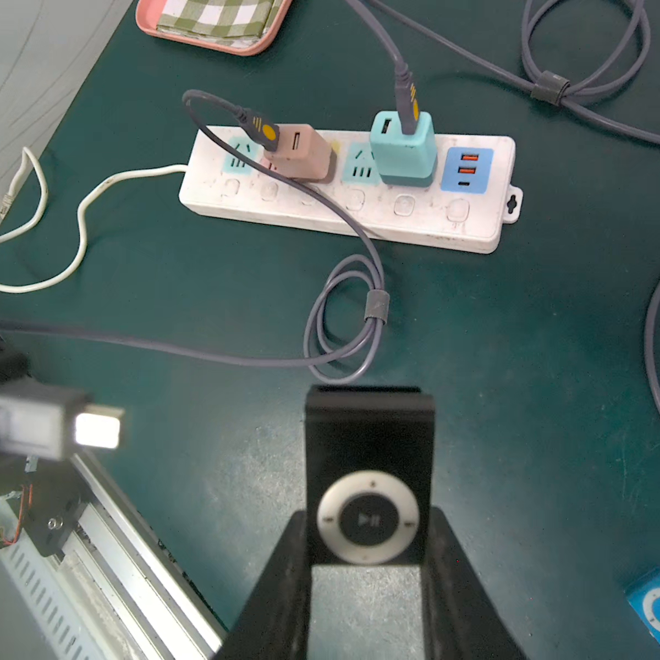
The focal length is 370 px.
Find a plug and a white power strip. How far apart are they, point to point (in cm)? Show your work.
Plug: at (405, 154), depth ≈ 26.2 cm
White power strip: at (452, 214), depth ≈ 28.0 cm
Gap in the image plane ≈ 5.1 cm
Depth gap = 28.0 - 26.2 = 1.8 cm
Distance = sqrt(gap in the image plane^2 + depth gap^2) = sqrt(5.1^2 + 1.8^2) = 5.4 cm
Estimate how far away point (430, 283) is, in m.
0.30
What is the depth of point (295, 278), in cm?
34.2
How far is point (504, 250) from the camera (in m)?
0.29
